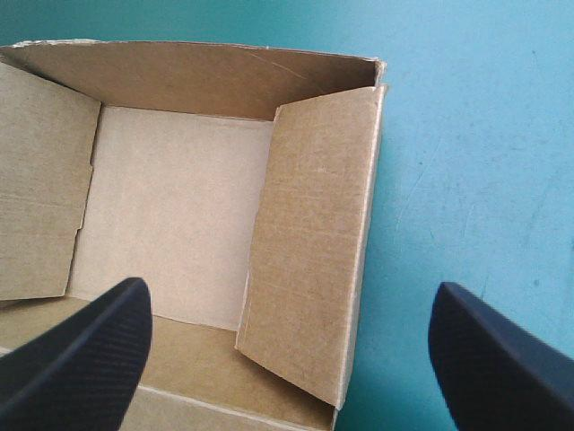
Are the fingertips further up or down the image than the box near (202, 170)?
down
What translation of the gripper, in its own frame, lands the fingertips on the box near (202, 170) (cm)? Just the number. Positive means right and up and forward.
-7.5, -4.2, 26.2
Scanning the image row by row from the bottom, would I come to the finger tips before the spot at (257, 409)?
no
